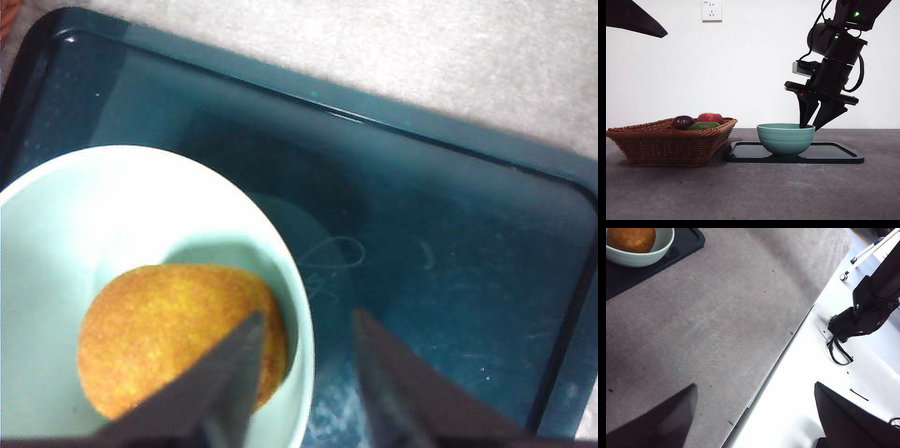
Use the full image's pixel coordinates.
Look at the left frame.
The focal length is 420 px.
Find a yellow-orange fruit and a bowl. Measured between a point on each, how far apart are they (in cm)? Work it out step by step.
Yellow-orange fruit: pixel (167, 336), depth ≈ 12.9 cm
Bowl: pixel (56, 241), depth ≈ 15.5 cm
Difference across the image ≈ 5.6 cm
Depth difference = 15.5 - 12.9 = 2.6 cm
Distance = √(difference across the image² + depth difference²) = √(5.6² + 2.6²) = 6.2 cm
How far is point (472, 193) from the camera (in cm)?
16.1
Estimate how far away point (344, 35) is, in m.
0.177
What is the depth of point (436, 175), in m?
0.164
